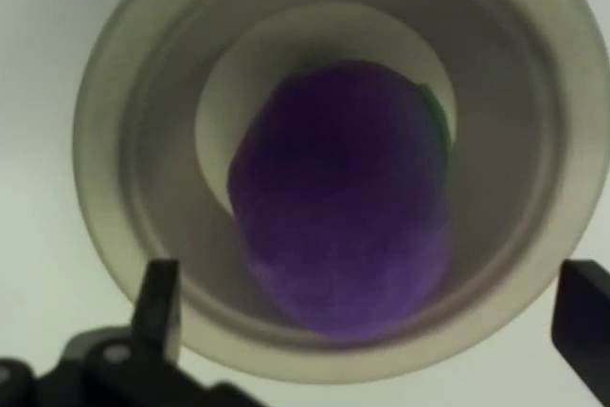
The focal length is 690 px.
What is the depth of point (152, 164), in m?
0.224
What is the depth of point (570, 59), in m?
0.198
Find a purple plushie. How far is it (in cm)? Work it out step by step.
Location: (335, 170)
Endpoints: (232, 205), (445, 198)
Size in the image = sqrt((445 - 232)^2 + (205 - 198)^2) = 213 px
Actual size ≈ 5.8 cm
Distance from the camera = focal length * actual size / size in the image = 690 * 5.8 / 213 = 18.8 cm
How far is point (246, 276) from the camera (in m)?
0.242
